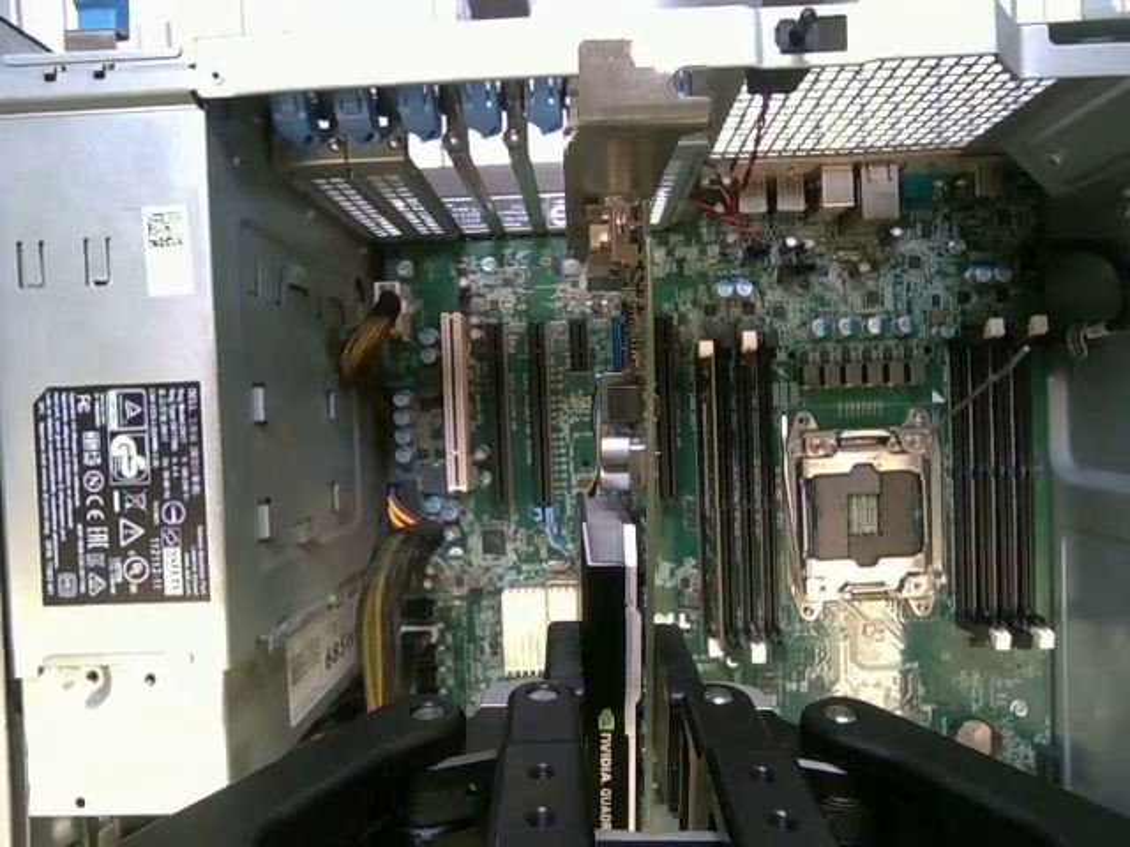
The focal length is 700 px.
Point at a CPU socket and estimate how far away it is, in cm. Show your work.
Pixel: (866, 486)
Opposite edges: (862, 429), (866, 597)
Apparent size = √((866 - 862)² + (597 - 429)²) = 168 px
Physical size ≈ 8.2 cm
Depth = focal length × physical size / apparent size = 700 × 8.2 / 168 = 34.2 cm
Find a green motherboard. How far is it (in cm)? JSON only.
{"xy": [857, 309], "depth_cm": 33.7}
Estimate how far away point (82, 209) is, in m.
0.200
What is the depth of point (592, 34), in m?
0.189
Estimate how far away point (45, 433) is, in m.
0.203
